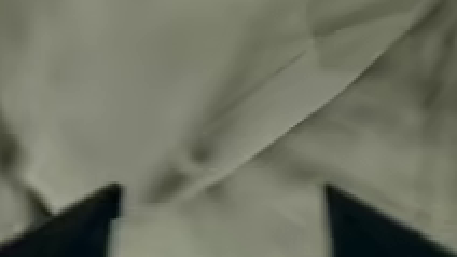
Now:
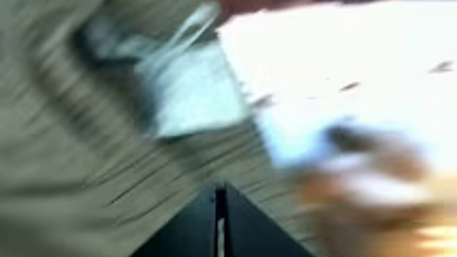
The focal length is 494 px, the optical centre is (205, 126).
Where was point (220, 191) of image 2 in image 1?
on the gripper
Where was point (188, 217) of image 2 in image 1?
on the gripper
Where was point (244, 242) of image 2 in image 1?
on the gripper
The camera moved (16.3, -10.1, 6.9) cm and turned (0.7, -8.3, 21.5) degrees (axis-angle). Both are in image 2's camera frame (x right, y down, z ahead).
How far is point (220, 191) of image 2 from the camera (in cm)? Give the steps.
In image 1: it moves with the camera, so can't triangulate
Depth ≈ 16.2 cm
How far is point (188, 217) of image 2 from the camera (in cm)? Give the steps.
In image 1: it moves with the camera, so can't triangulate
Depth ≈ 13.8 cm
